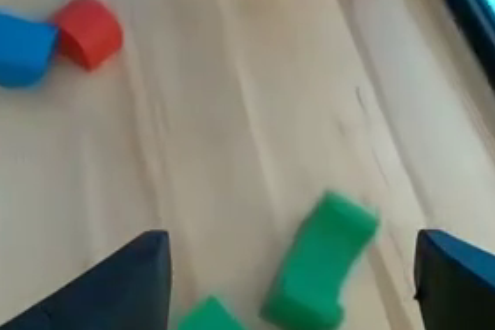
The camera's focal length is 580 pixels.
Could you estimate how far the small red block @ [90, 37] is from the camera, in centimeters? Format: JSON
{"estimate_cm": 29.5}
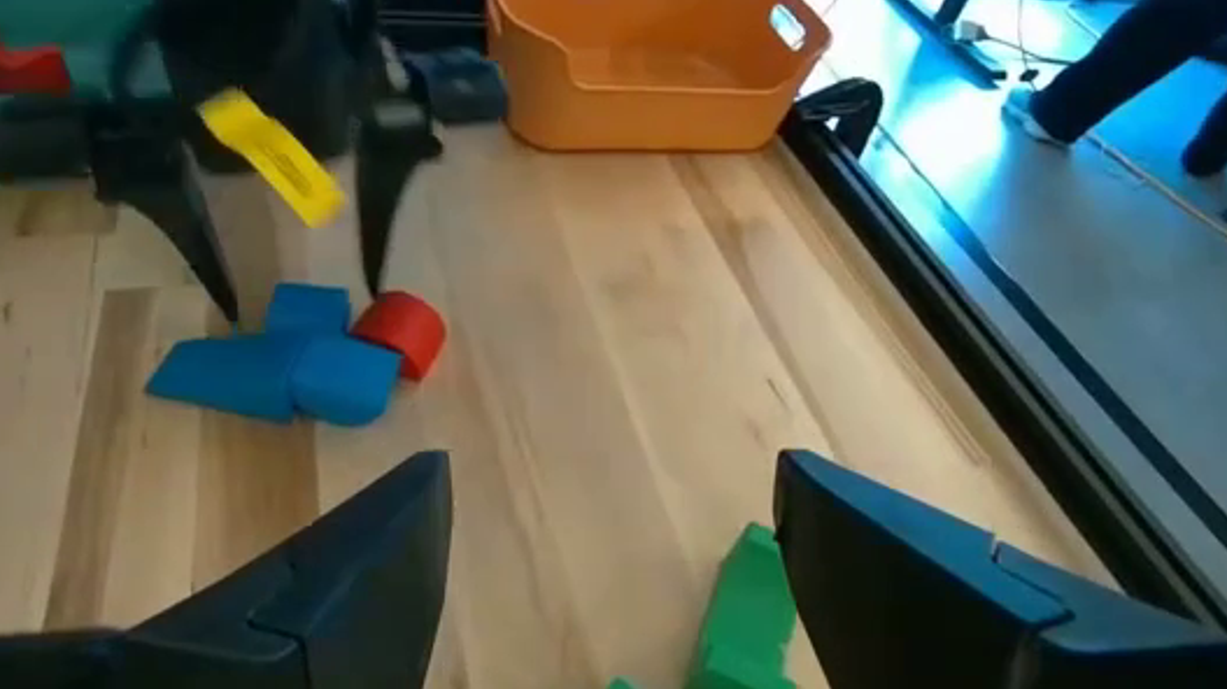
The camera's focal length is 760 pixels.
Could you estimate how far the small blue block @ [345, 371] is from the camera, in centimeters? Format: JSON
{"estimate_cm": 30.1}
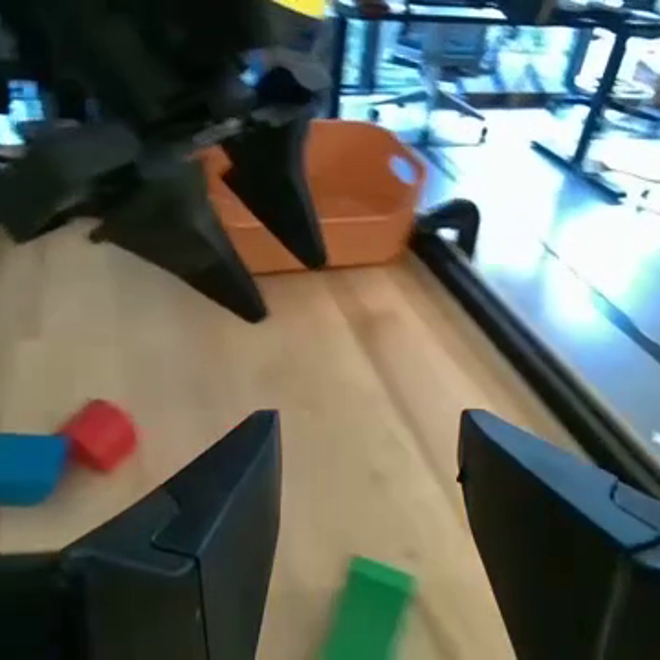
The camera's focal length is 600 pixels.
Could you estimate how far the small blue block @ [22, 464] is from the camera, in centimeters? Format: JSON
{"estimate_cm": 28.6}
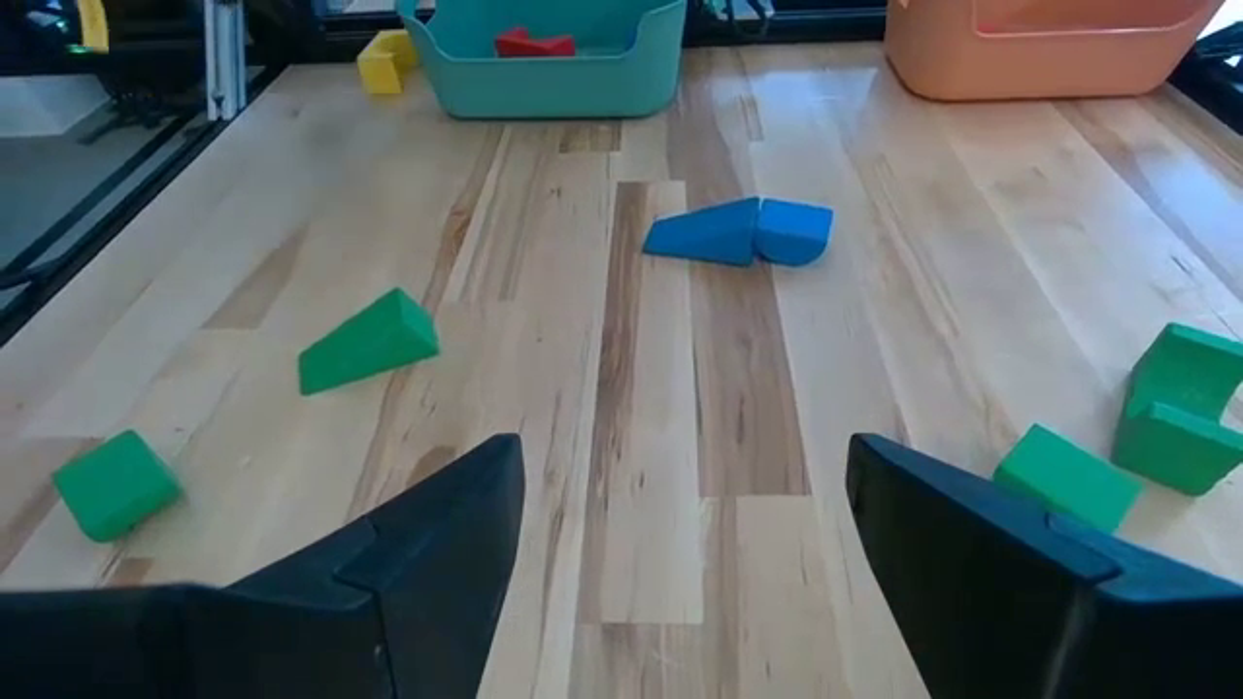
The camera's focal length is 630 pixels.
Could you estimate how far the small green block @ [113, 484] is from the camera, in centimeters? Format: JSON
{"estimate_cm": 23.9}
